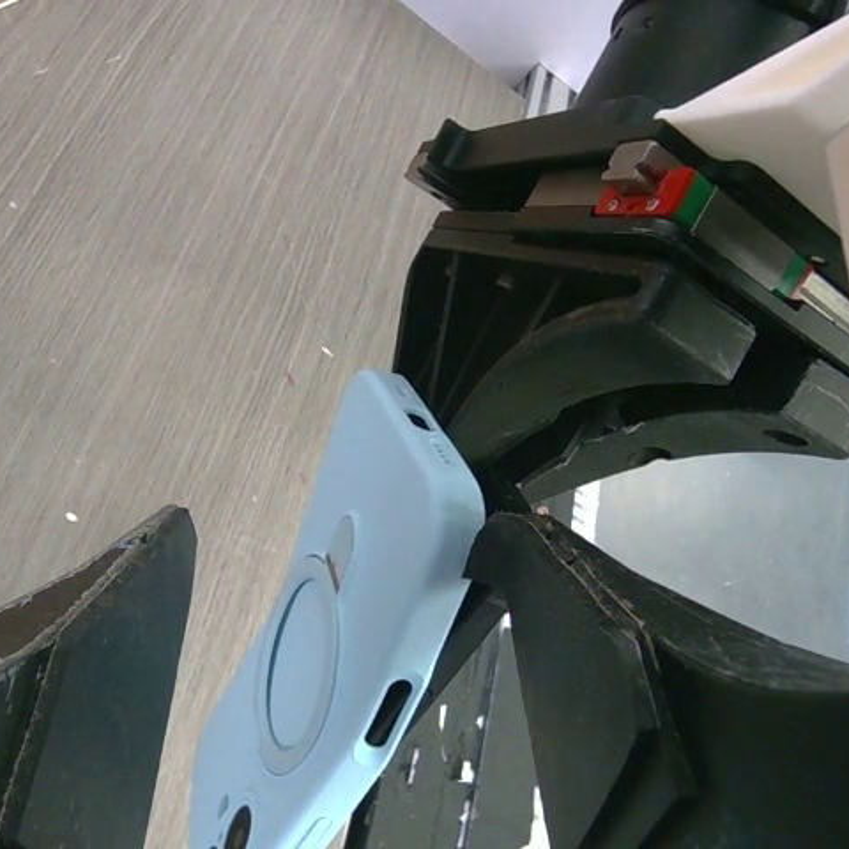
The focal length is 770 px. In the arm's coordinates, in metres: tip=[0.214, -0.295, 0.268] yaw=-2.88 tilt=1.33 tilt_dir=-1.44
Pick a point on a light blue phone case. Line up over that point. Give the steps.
Light blue phone case: at (308, 724)
Going straight down, the gripper lands at: (93, 662)
Offset right in the image: about 0.014 m
Offset up in the image: about -0.035 m
Image right, in the arm's axes = (cos(yaw), sin(yaw)) = (cos(-2.88), sin(-2.88)) = (-0.966, -0.259)
Image up, in the arm's axes = (-sin(yaw), cos(yaw)) = (0.259, -0.966)
Move = offset right * image right + offset up * image up = 0.014 * (-0.966, -0.259) + (-0.035) * (0.259, -0.966) = (-0.023, 0.030) m
Target = tip + move = (0.214, -0.295) + (-0.023, 0.030) = (0.191, -0.265) m
Length of the move = sqrt((-0.023)^2 + 0.030^2) = 0.038 m
Lined up to begin with (within 0.02 m)? 0.038 >= 0.02, so no
